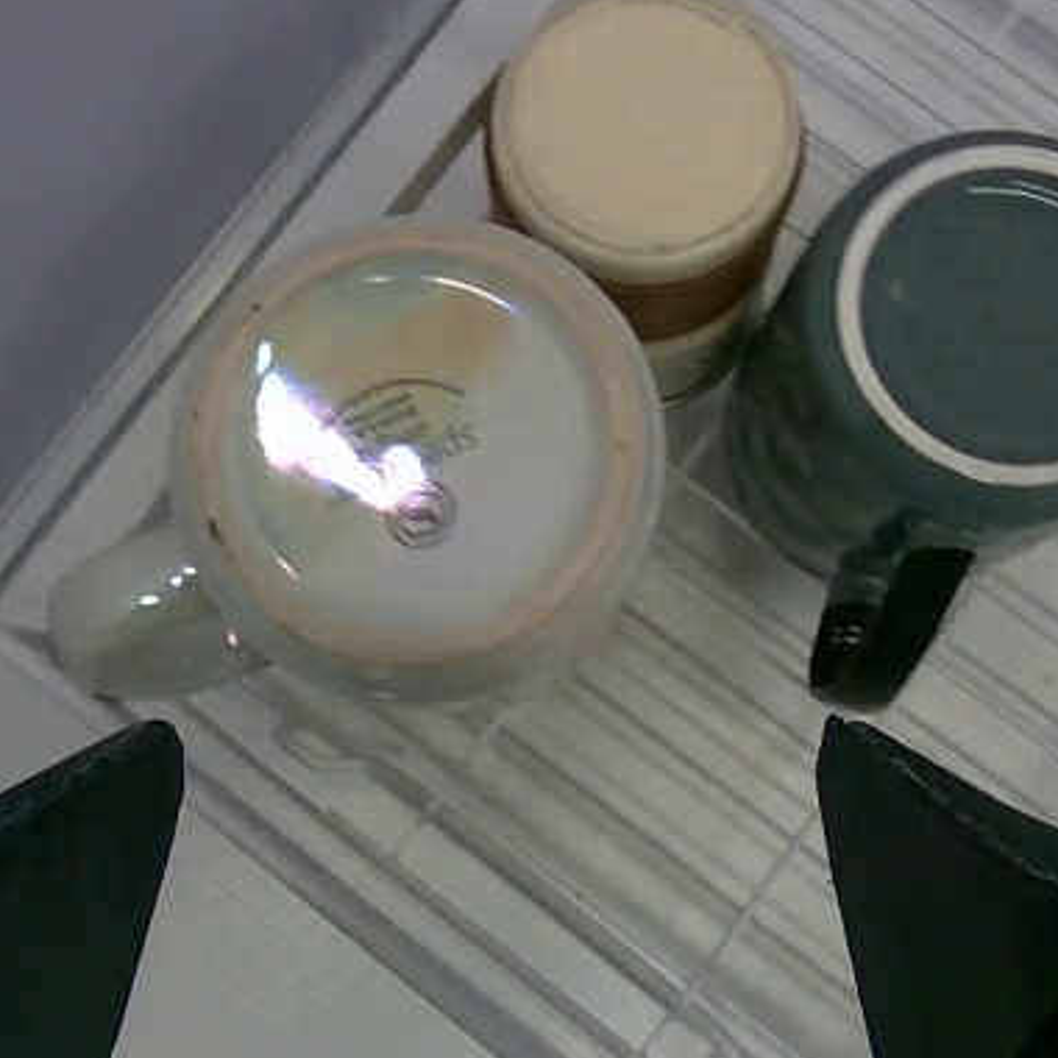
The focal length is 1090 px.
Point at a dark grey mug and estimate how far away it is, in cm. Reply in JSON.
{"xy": [992, 335], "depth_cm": 21.8}
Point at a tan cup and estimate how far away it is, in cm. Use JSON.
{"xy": [644, 154], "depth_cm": 22.4}
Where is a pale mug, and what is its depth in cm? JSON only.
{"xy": [424, 458], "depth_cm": 18.6}
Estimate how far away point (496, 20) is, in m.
0.369
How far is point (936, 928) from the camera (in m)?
0.108
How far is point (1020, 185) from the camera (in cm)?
21.9
